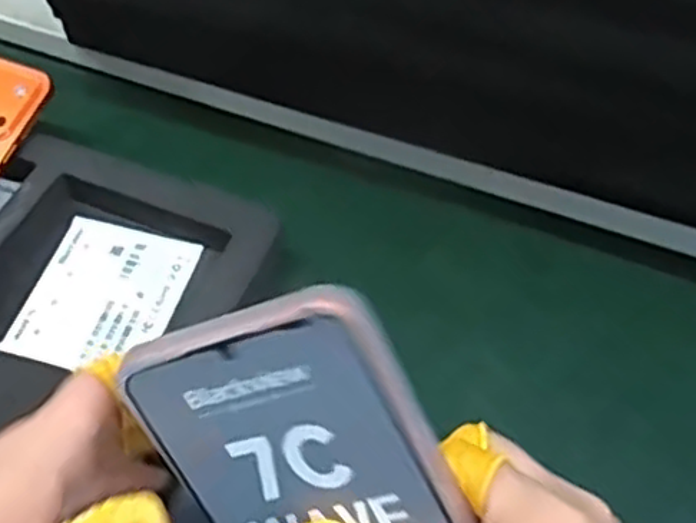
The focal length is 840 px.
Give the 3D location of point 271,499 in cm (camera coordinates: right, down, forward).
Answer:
(-2.3, 7.1, 25.1)

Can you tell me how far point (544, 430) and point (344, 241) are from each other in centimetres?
13.2

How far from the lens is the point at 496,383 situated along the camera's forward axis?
1.312 ft

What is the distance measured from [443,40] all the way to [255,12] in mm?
91

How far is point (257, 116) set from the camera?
0.484 m

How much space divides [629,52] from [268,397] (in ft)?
0.668

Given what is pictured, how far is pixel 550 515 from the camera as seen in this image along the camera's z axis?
0.240 m

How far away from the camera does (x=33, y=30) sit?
19.77 inches

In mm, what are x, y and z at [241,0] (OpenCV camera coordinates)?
(-51, -123, 393)

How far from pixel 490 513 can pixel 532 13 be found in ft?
0.647

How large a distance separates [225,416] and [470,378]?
0.190 m

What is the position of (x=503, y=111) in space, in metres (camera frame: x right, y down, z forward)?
(0.070, -0.069, 0.394)

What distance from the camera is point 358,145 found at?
0.463 metres

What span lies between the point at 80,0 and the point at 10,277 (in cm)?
15.1

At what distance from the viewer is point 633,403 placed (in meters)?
0.383

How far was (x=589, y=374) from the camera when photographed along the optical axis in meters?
0.392

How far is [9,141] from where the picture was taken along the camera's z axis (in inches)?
16.76

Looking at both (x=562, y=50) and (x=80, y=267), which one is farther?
(x=80, y=267)

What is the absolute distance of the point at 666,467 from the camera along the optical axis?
0.366 m
